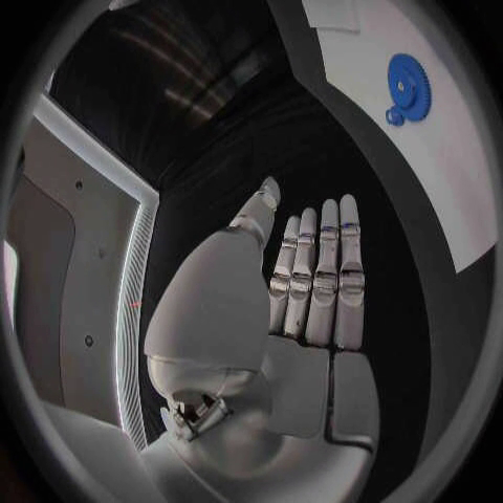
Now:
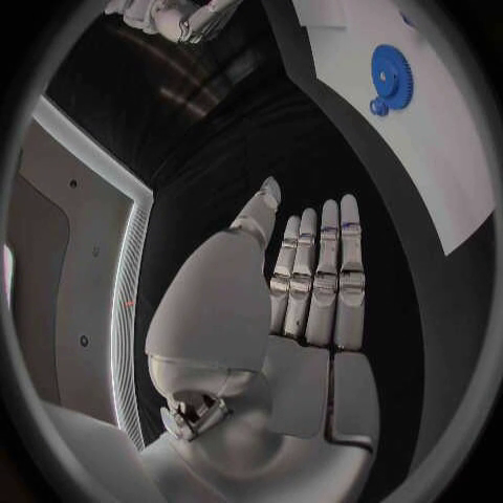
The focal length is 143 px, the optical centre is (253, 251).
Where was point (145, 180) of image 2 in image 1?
[151, 181]
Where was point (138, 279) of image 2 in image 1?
[144, 280]
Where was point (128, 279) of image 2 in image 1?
[134, 280]
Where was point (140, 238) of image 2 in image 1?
[147, 239]
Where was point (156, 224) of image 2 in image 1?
[162, 226]
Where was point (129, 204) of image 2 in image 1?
[135, 206]
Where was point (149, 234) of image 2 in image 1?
[155, 235]
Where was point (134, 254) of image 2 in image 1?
[140, 255]
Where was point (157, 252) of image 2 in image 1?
[163, 253]
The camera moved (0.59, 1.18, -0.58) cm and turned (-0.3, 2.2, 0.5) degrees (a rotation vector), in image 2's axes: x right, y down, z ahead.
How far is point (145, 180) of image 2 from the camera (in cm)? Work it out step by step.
Match in image 1: (151, 181)
Lens distortion: too large to triangulate
Depth: about 133.9 cm
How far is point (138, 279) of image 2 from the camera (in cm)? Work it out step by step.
Match in image 1: (144, 280)
Lens distortion: too large to triangulate
Depth: about 118.6 cm
